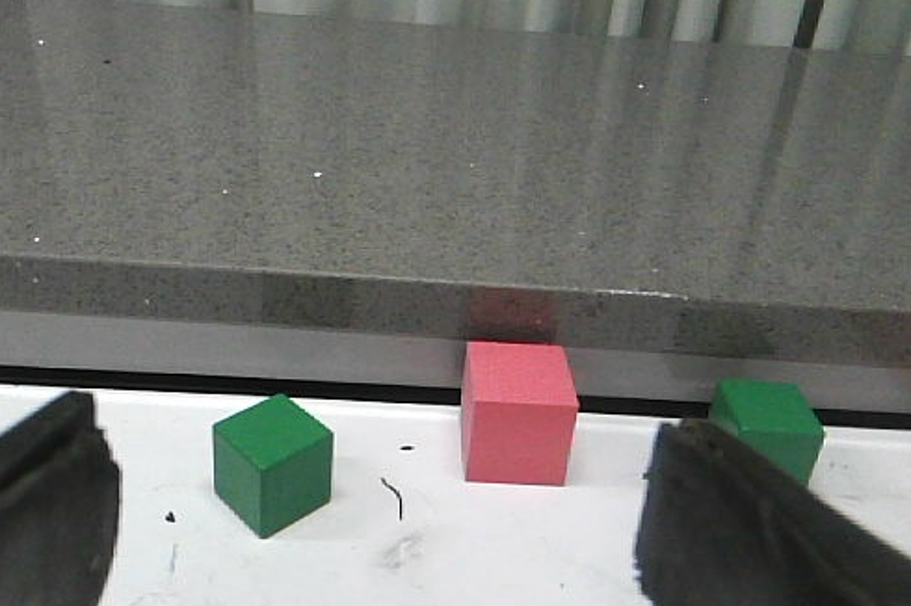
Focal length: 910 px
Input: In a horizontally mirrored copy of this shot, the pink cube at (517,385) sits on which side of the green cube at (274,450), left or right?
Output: Left.
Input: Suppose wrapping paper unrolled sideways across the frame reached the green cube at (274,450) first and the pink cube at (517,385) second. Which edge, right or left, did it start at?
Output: Left.
